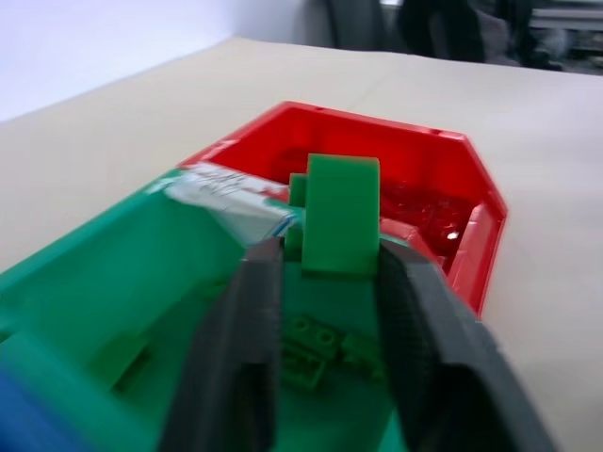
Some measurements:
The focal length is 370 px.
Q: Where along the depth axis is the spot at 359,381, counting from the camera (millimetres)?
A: Around 178 mm.
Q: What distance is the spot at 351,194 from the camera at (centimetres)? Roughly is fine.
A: Maybe 10 cm.
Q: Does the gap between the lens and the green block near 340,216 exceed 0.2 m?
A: no
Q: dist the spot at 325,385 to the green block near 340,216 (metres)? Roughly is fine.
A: It's about 0.11 m.
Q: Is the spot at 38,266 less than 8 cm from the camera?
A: no
